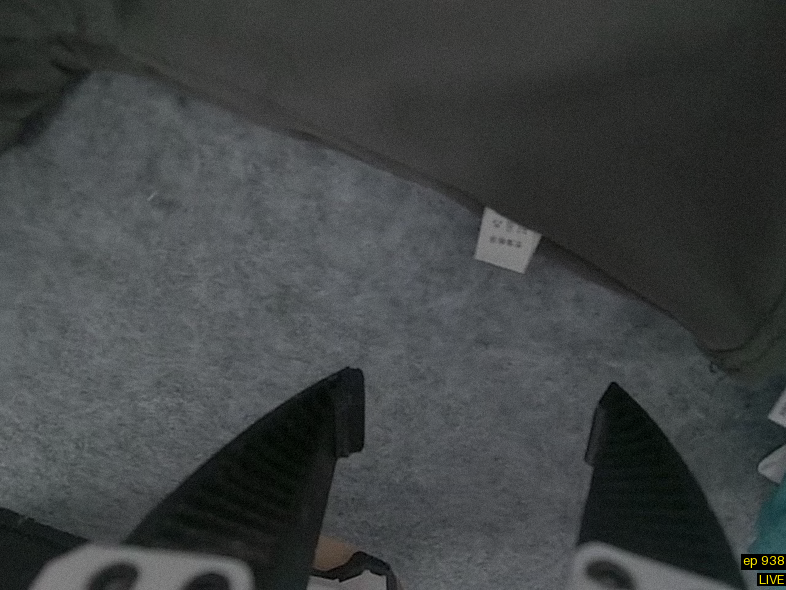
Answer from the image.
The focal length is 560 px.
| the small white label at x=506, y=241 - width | 1.6cm. |
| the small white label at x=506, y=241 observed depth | 15.2cm. |
